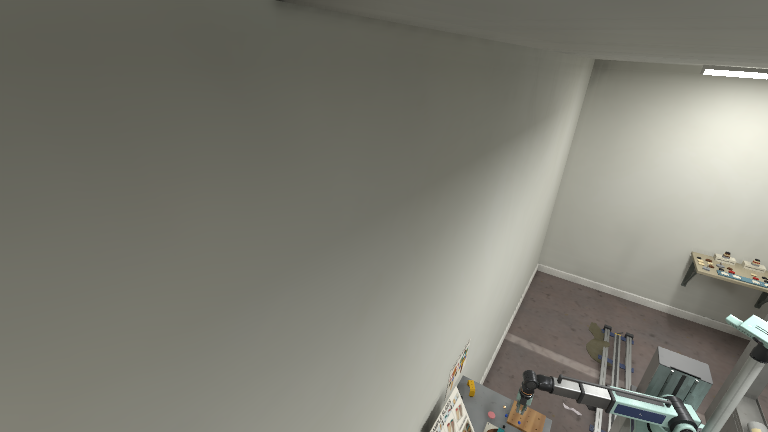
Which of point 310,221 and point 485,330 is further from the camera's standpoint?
point 485,330

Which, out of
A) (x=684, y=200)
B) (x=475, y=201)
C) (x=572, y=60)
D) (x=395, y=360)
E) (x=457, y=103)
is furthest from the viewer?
(x=684, y=200)

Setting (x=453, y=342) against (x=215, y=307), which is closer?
(x=215, y=307)

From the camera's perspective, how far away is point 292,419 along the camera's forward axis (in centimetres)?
70.0

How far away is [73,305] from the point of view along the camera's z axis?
0.329 metres

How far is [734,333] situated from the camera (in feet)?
13.078

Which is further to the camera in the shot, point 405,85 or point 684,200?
point 684,200

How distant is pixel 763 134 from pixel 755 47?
4017 mm

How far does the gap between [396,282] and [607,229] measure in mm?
4299

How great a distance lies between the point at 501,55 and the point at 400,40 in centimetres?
65.0

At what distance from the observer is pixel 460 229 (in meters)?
1.319

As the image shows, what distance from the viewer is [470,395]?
208.6 cm

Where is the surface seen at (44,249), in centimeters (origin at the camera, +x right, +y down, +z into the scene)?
(-28.0, 2.8, 29.9)

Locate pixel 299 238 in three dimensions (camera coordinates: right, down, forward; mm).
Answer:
(-132, 35, 570)

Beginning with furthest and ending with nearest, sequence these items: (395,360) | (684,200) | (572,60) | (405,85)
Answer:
(684,200) → (572,60) → (395,360) → (405,85)

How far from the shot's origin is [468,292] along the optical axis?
5.666 feet

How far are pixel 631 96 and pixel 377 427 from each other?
13.785ft

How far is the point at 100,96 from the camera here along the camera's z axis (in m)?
0.303

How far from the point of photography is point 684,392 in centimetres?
183.5

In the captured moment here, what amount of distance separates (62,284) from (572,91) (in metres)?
3.412

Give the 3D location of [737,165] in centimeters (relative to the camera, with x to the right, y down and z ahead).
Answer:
(344.4, -49.2, 354.4)

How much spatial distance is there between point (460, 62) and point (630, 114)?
3.891 metres

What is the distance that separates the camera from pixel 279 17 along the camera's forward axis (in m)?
0.429
